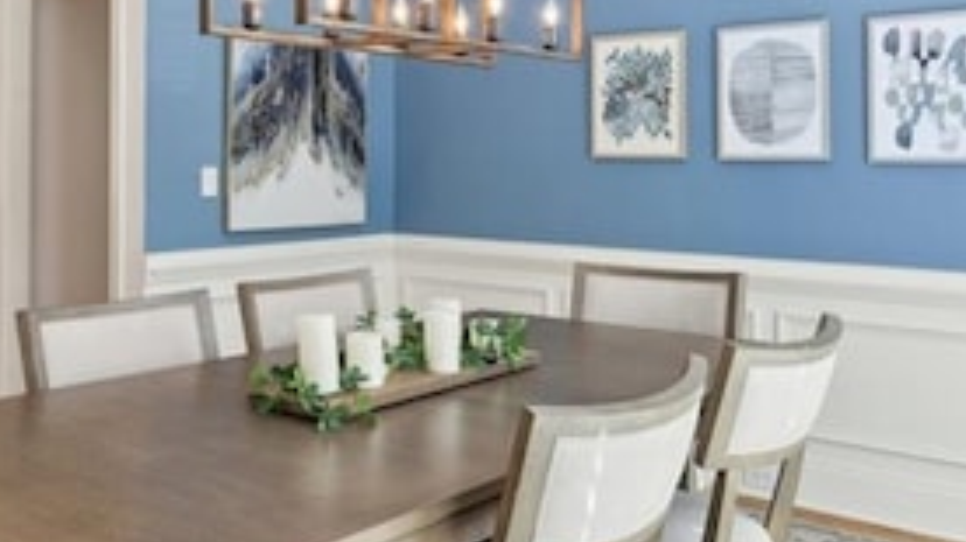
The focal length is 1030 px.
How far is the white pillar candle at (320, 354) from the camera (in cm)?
218.8
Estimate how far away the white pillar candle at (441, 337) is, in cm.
244.1
